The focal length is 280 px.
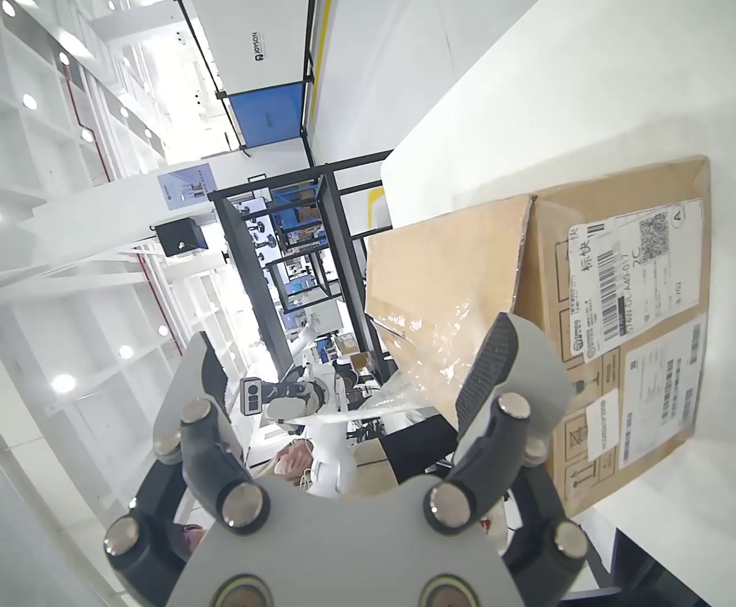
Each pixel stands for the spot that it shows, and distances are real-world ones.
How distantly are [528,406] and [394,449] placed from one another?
108.2cm

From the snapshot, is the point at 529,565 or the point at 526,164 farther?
the point at 526,164

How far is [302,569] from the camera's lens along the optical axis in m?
0.048

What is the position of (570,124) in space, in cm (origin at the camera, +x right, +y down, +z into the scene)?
(19.8, -16.6, 24.1)

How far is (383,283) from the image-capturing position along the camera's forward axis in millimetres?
376

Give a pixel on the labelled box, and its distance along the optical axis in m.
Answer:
(460, 287), 0.203 m

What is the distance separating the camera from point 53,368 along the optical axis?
2737 millimetres

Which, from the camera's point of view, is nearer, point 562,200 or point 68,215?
point 562,200

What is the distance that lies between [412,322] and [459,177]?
288 millimetres

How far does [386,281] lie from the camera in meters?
0.362

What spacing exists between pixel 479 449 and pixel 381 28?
2.167 meters

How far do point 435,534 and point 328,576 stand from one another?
2.1 centimetres

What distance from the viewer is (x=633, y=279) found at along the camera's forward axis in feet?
0.524

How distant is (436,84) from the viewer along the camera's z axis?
1237 mm

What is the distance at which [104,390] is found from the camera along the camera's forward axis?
10.693ft

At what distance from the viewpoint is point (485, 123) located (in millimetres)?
343

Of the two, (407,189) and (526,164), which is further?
(407,189)

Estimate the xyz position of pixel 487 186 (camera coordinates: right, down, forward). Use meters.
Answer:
(0.181, -0.161, 0.382)
